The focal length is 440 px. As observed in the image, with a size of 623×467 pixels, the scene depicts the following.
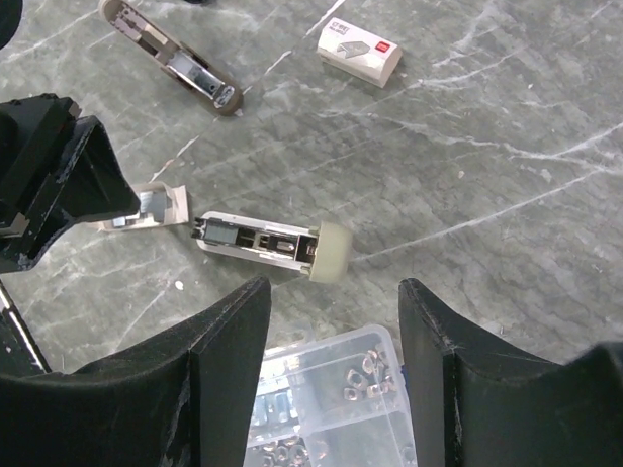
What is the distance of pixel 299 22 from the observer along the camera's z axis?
1.125ft

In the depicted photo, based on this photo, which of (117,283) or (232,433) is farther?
(117,283)

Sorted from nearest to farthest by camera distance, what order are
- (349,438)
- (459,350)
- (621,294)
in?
(459,350) < (621,294) < (349,438)

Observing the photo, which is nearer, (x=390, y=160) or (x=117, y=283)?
(x=390, y=160)

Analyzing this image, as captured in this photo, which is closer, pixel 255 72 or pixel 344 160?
pixel 344 160

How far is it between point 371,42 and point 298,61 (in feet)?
0.210

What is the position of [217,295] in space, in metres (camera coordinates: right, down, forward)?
(-0.070, 0.047, 0.339)

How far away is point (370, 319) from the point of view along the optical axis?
30.1 centimetres

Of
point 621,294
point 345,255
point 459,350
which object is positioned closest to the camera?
point 459,350

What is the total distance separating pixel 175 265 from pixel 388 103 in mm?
204

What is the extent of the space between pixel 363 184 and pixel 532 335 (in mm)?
151

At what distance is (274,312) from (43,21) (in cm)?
35.0

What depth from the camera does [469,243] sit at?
0.286 m

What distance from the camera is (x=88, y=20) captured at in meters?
0.408

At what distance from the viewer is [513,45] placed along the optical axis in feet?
0.953

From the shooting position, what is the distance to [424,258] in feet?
0.965

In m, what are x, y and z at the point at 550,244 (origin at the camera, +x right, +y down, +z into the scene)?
(0.154, 0.007, 0.270)

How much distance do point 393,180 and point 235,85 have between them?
14.7cm

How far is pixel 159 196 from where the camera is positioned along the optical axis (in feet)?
1.170

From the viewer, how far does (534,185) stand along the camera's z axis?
10.89 inches

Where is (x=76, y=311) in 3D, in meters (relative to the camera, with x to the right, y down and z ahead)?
(-0.192, 0.064, 0.377)

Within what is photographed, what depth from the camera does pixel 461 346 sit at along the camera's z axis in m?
0.082

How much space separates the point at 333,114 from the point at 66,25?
0.895 feet
